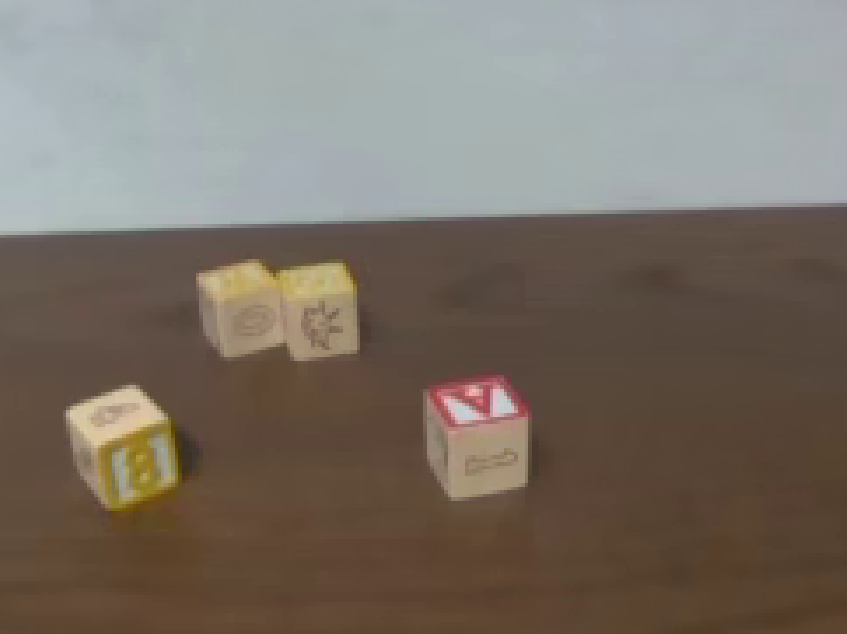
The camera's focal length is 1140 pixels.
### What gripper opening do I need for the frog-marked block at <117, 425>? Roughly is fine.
In reality, the frog-marked block at <117, 425> is 3 cm wide.

